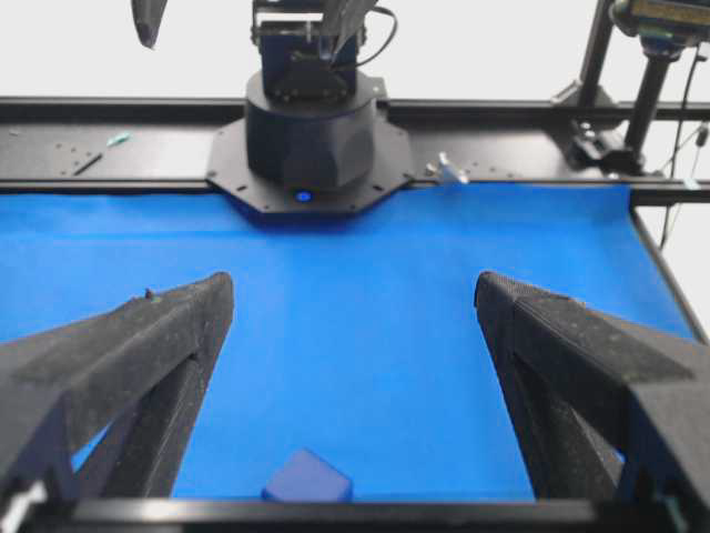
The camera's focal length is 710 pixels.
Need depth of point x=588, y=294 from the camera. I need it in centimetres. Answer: 58.9 cm
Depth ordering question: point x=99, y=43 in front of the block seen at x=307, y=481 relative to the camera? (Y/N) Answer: N
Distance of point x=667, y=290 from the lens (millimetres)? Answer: 594 mm
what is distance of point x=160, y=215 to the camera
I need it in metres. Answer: 0.648 m
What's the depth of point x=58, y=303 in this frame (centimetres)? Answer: 56.8 cm
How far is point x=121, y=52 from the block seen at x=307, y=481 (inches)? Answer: 28.1 in
